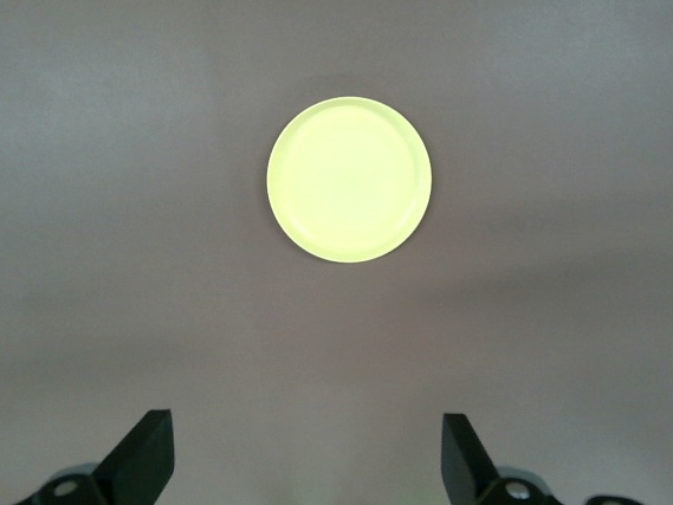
Depth to the spot at pixel (638, 325), please. In m, please.
Answer:
0.575
how far is the spot at pixel (187, 332) from the spot at pixel (422, 368) in real life
In m, please.
Answer:
0.301
Is the spot at pixel (351, 116) more remote from the camera than the spot at pixel (422, 368)?
Answer:
No.
Which is more close to camera, the spot at pixel (121, 26) or the spot at pixel (187, 332)?
Answer:
spot at pixel (121, 26)
In this picture, how far from the camera is the spot at pixel (433, 23)? In m, please.
Answer:
0.488
How far is the spot at pixel (95, 253) to the spot at pixel (121, 26)? In m, please.
Answer:
0.255
Please verify whether the lens is less than 0.26 metres from the spot at pixel (95, 253).
Answer:
No.
